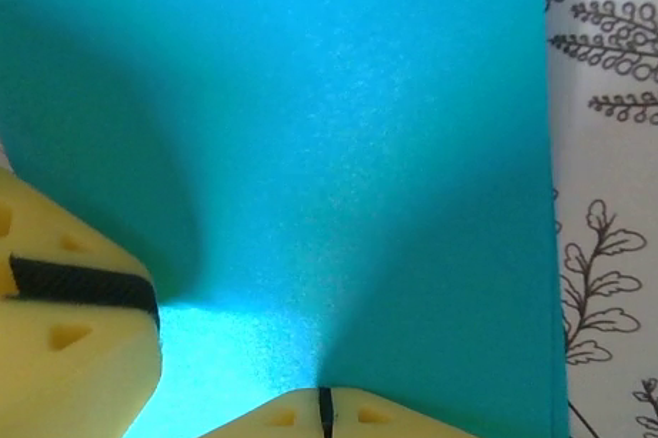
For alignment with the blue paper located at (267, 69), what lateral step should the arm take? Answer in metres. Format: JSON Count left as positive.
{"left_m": 0.008}

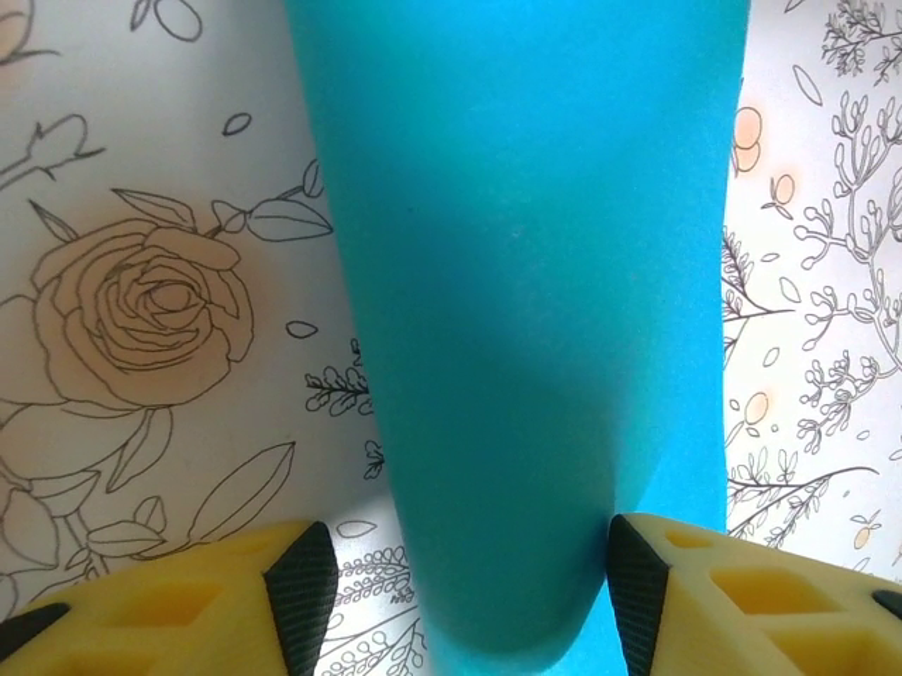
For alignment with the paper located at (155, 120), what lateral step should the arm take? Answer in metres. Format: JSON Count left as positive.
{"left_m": 0.040}

